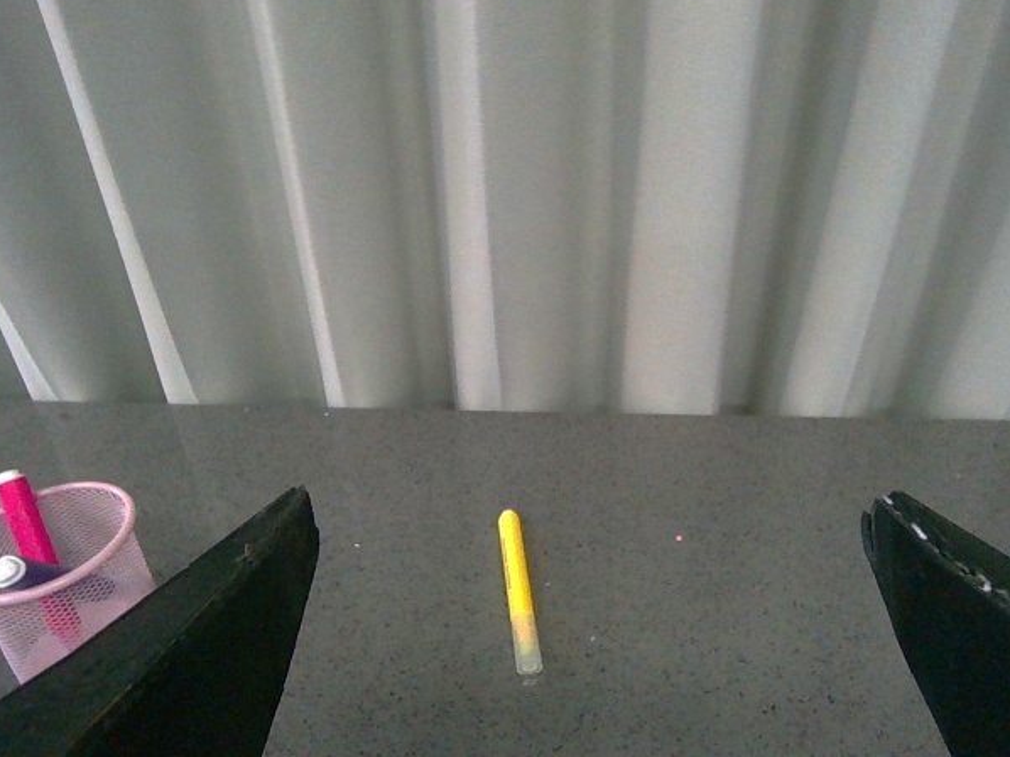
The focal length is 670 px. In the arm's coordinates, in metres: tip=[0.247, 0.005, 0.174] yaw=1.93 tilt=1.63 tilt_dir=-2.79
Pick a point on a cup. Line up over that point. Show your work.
Cup: at (66, 595)
Spot straight below the gripper: below the image
Gap right in the image ≈ -0.256 m
Gap up in the image ≈ 0.177 m
Image right, in the arm's axes = (cos(yaw), sin(yaw)) = (cos(1.93), sin(1.93)) = (-0.352, 0.936)
Image up, in the arm's axes = (-sin(yaw), cos(yaw)) = (-0.936, -0.352)
Move = gap right × image right + gap up × image up = -0.256 × (-0.352, 0.936) + 0.177 × (-0.936, -0.352) = (-0.076, -0.302) m
Goal = tip + move = (0.247, 0.005) + (-0.076, -0.302) = (0.171, -0.297) m
Length of the move = √((-0.076)² + (-0.302)²) = 0.311 m
Lined up to begin with (within 0.02 m)? 0.311 ≥ 0.02, so no
